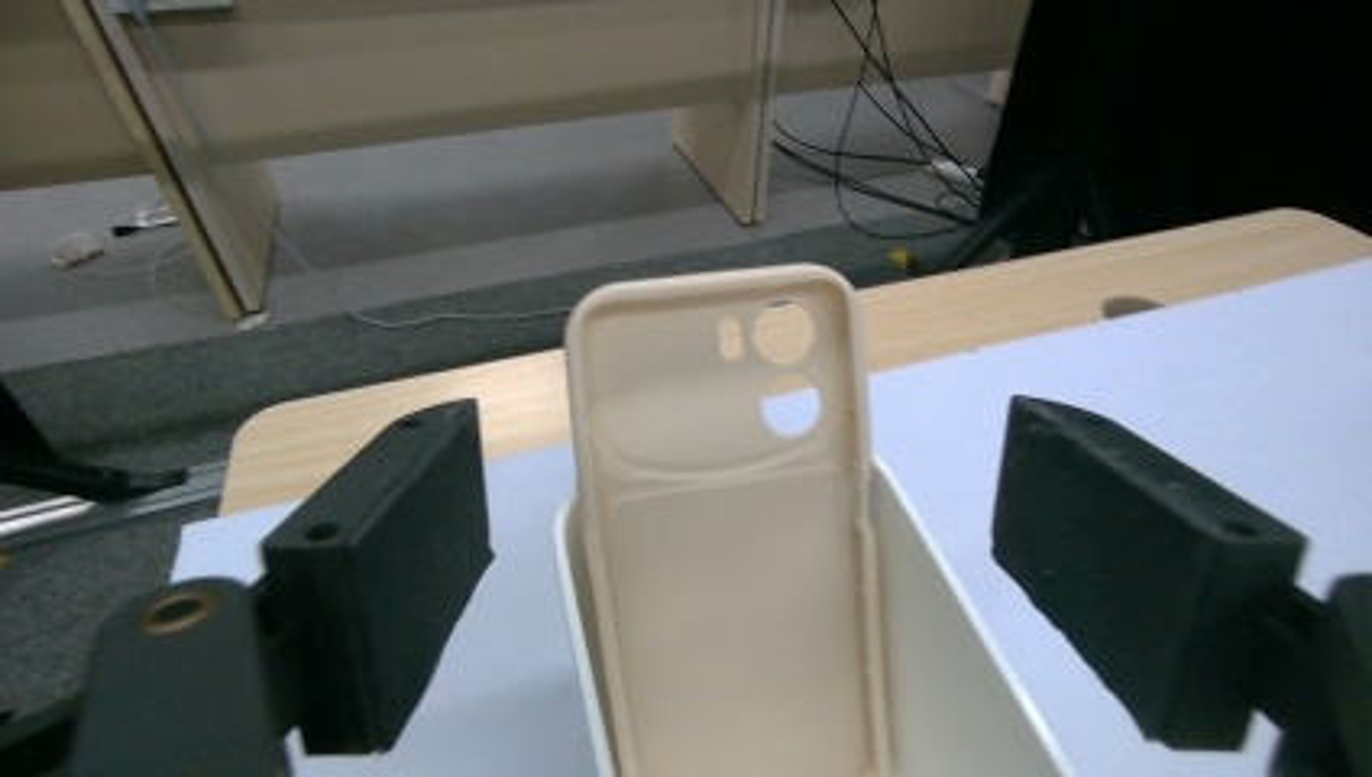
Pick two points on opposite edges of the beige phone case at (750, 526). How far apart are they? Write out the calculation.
Actual size ≈ 8.2 cm
Endpoints: (586, 538), (867, 519)
Apparent size = √((867 - 586)² + (538 - 519)²) = 282 px
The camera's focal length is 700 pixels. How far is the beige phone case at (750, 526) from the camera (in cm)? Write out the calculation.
Depth = focal length × actual size / apparent size = 700 × 8.2 / 282 = 20.4 cm
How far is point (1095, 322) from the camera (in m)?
0.454
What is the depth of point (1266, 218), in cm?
55.9
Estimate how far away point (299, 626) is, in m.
0.065
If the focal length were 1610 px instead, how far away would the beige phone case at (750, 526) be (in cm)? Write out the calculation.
Depth = focal length × actual size / apparent size = 1610 × 8.2 / 282 = 46.8 cm
